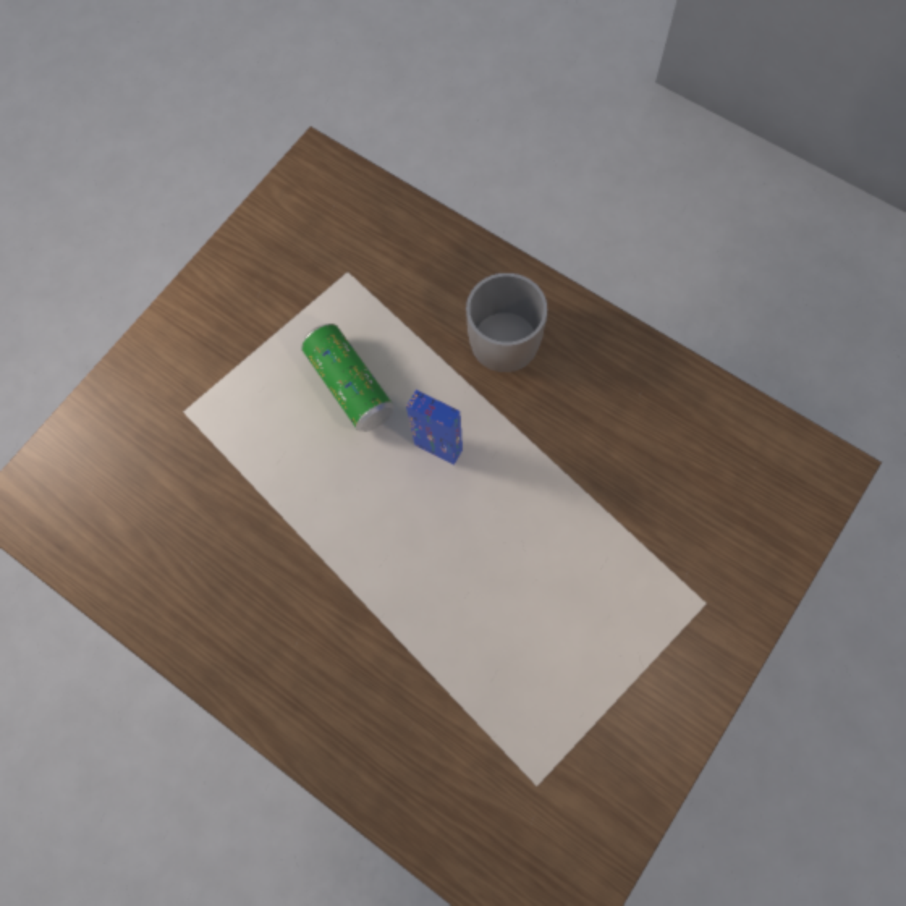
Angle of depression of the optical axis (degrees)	71 degrees
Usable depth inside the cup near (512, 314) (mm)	83mm
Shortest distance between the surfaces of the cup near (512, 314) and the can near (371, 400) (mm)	119mm
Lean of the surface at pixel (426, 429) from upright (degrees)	0 degrees
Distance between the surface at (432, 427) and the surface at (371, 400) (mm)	103mm
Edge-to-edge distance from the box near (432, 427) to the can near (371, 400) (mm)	39mm
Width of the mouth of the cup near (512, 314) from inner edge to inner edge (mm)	86mm
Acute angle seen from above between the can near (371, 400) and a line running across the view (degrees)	56 degrees
